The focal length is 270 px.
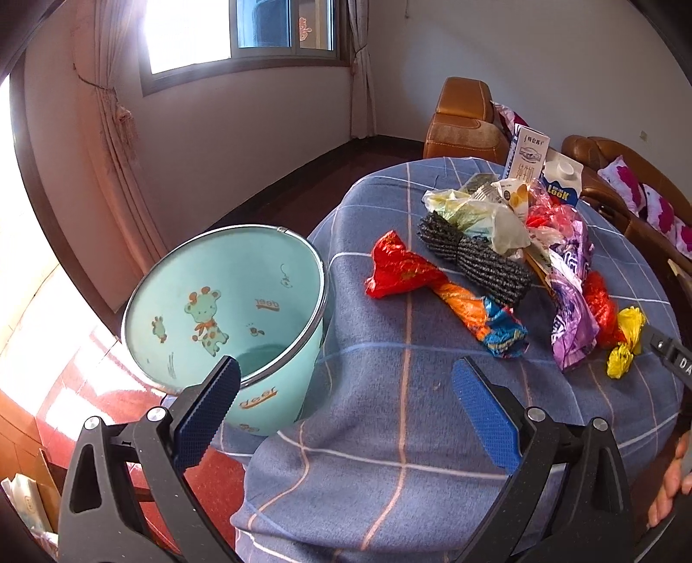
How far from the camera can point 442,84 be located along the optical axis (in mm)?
1828

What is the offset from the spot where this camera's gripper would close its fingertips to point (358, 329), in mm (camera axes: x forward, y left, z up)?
(63, -9, 2)

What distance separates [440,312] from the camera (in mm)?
197

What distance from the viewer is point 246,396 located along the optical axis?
19.2 centimetres

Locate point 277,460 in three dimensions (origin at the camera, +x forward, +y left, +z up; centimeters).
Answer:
(21.2, 6.6, -17.1)

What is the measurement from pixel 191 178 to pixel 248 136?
43.0 centimetres

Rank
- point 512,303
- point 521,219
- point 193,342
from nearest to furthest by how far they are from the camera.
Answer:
point 512,303, point 521,219, point 193,342

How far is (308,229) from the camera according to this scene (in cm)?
140.0

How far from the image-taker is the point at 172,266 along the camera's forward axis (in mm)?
278

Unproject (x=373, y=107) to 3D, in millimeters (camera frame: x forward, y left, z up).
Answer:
(2115, -252, 1672)

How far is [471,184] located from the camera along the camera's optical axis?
37.0 cm

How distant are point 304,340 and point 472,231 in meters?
0.18

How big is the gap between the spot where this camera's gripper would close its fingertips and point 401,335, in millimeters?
64

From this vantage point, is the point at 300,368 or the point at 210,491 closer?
the point at 300,368

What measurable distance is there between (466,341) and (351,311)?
0.09 m

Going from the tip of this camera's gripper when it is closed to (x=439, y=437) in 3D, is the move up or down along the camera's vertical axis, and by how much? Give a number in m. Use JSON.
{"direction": "down", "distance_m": 0.059}

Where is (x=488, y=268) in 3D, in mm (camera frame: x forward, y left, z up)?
(205, -122, 13)

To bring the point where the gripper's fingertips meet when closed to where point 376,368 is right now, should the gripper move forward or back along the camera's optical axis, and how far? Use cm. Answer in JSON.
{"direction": "forward", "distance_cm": 3.9}

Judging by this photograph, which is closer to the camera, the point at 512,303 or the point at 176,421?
the point at 176,421

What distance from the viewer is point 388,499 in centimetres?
13.9

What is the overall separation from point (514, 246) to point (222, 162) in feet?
4.47

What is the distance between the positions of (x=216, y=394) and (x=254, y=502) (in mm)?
166

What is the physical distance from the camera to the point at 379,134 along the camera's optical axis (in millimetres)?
2404

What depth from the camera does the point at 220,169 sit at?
3.804 ft

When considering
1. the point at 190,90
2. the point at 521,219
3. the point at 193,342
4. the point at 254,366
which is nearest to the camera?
the point at 521,219

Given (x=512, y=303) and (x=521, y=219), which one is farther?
(x=521, y=219)

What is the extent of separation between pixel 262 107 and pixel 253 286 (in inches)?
53.97
